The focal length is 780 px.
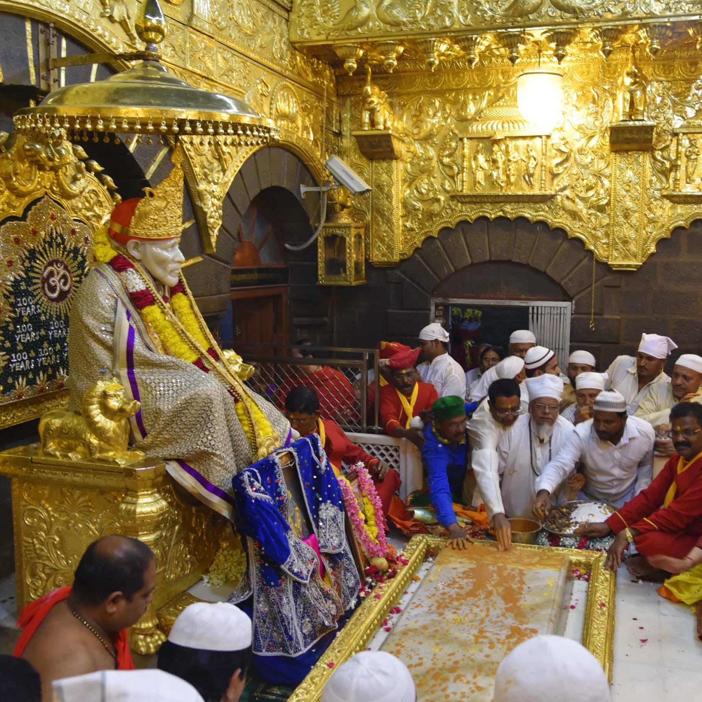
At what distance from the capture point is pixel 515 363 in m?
6.28

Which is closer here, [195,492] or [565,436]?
[195,492]

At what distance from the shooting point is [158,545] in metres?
3.59

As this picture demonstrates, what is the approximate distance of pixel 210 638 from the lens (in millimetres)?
2039

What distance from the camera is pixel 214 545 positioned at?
13.4 feet

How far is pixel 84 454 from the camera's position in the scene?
359 centimetres

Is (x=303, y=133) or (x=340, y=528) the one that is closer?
(x=340, y=528)

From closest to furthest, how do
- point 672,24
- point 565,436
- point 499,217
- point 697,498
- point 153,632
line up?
1. point 153,632
2. point 697,498
3. point 565,436
4. point 672,24
5. point 499,217

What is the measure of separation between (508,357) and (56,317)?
12.0ft

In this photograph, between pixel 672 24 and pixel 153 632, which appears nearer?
pixel 153 632

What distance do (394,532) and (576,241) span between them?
3.96 meters

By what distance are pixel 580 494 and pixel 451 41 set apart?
13.9 ft

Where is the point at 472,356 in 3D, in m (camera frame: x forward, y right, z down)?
(8.12, 1.27, 0.06)

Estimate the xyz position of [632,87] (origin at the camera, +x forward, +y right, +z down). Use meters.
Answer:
(7.05, 2.56, -2.39)

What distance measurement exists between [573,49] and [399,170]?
2005 mm

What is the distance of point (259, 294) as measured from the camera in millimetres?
7459

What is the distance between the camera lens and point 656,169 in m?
7.39

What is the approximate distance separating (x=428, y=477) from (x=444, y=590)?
1.00 m

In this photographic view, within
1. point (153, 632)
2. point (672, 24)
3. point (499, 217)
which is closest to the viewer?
point (153, 632)

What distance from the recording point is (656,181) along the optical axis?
7.40 metres

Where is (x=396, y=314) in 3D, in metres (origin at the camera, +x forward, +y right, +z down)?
(8.16, 0.47, -0.39)

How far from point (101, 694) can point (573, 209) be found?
275 inches

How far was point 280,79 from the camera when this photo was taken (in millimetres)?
6908
